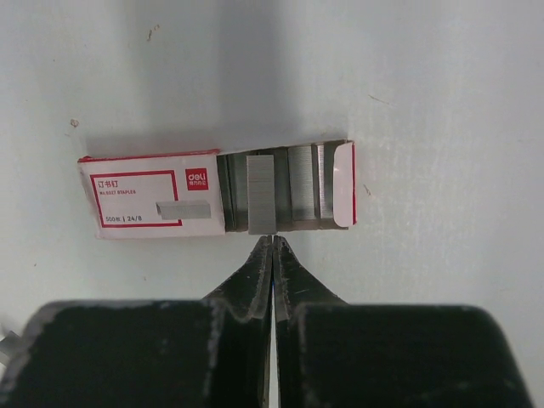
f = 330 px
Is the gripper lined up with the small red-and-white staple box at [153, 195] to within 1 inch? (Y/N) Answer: N.
